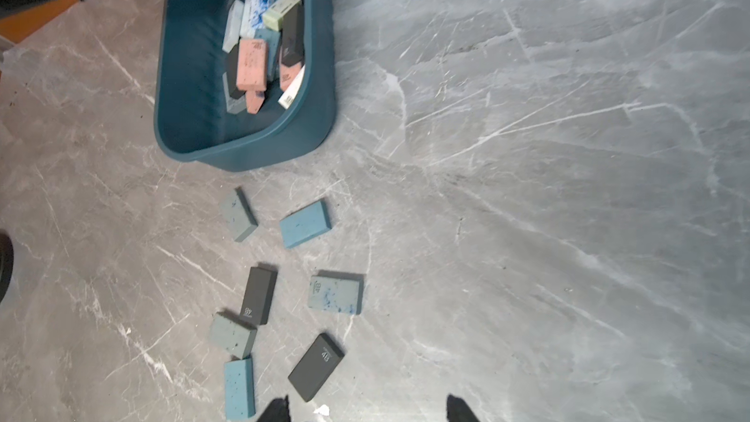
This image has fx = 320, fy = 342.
Operator: If the photo were rotated 180 degrees, which side would the grey eraser @ (x=236, y=211) end up on, right or left?
Robot: Right
Operator: If a vertical line through the gripper splits the frame and I delete the piece lacking the pink eraser @ (x=252, y=47), is it the right or left piece that gets deleted?
Robot: Right
Operator: If fog creeps into the image from the bottom edge, which of the dark eraser @ (x=318, y=362) or the grey eraser @ (x=236, y=211) is swallowed first?
Robot: The dark eraser
Operator: If a marble started at the pink eraser @ (x=252, y=47) and rolled straight toward the right edge of the photo, would it cross the photo's centre line?
Robot: Yes
